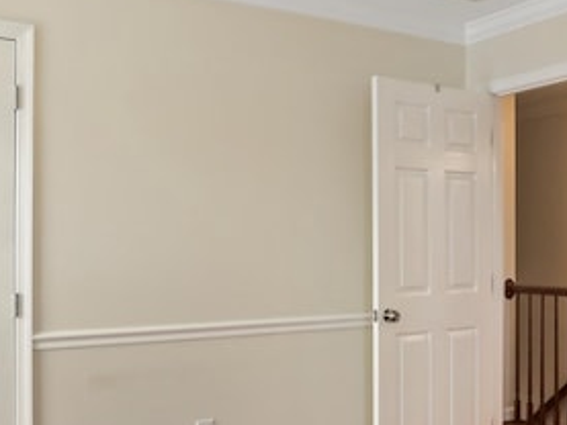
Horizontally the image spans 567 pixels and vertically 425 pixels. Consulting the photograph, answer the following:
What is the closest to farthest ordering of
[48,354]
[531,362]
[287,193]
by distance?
[48,354] → [287,193] → [531,362]

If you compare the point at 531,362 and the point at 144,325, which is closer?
the point at 144,325

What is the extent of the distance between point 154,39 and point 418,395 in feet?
7.17

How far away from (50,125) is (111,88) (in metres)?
0.31

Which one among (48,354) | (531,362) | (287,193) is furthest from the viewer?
(531,362)

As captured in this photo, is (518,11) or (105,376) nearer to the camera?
(105,376)

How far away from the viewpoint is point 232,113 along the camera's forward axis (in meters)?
3.34

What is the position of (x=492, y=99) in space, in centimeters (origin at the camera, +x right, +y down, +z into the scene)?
(118, -64, 389)

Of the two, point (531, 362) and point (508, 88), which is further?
point (531, 362)

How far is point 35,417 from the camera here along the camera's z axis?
2866mm

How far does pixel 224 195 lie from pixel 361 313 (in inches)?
39.5

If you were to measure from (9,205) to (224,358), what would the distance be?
118cm

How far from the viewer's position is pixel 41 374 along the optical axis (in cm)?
289

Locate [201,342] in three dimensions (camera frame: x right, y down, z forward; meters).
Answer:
(-0.38, 0.61, 3.22)

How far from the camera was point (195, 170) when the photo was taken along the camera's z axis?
10.6ft

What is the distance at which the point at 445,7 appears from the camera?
12.1ft

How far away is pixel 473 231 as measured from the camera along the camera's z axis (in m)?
3.79

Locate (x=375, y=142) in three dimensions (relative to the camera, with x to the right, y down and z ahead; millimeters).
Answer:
(468, -352, 3490)

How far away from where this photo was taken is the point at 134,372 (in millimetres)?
3067

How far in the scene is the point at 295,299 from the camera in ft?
11.4

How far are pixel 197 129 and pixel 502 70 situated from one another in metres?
1.76

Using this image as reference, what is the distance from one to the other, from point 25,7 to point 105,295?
124 centimetres

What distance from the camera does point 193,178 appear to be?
323 cm
